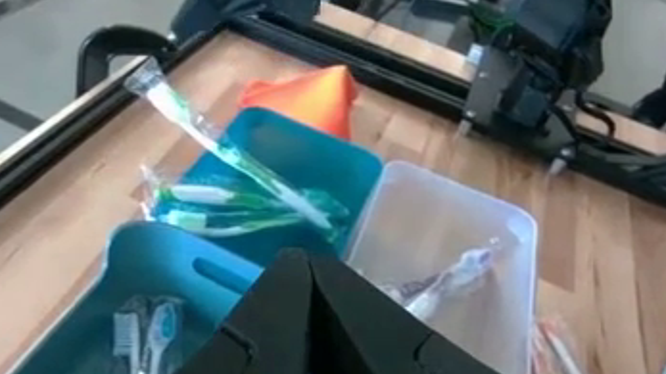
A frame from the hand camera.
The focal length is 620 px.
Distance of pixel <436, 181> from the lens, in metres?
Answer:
0.528 metres.
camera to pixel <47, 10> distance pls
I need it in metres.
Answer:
Somewhere near 2.293 metres.
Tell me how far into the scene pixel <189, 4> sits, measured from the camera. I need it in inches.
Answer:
The camera is 17.2 inches from pixel <189, 4>.
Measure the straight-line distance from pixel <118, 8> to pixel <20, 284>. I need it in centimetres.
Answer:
It's about 229.9 centimetres.
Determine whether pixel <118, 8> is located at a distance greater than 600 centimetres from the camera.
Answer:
No.
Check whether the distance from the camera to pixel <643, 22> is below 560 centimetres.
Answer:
Yes.
